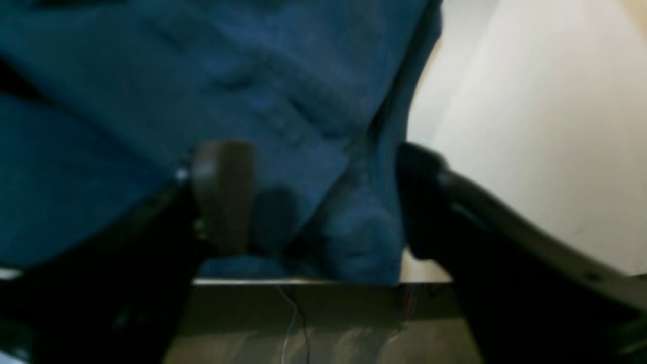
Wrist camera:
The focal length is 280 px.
> Compare the depth of point [328, 230] and point [601, 55]; which is closer to the camera?
A) point [328, 230]
B) point [601, 55]
A
> Compare the depth of point [131, 87] and point [429, 68]; which is closer to the camera?
A) point [131, 87]
B) point [429, 68]
A
> Compare the depth of point [342, 310] and point [285, 263]; which is closer to the camera?
A) point [285, 263]
B) point [342, 310]
A
> Please compute the straight-line distance between point [429, 68] and point [328, 230].
A) 5.6 inches
B) 18.5 inches
C) 10.2 inches
A
> In this picture, how far from the camera is point [343, 53]?
A) 3.9 inches
B) 7.1 inches
C) 2.2 inches
D) 1.2 inches
B
> Quick check: how far is point [285, 263] from point [601, 55]?
A) 5.2 inches
B) 14.6 inches
C) 10.4 inches
D) 7.3 inches
B
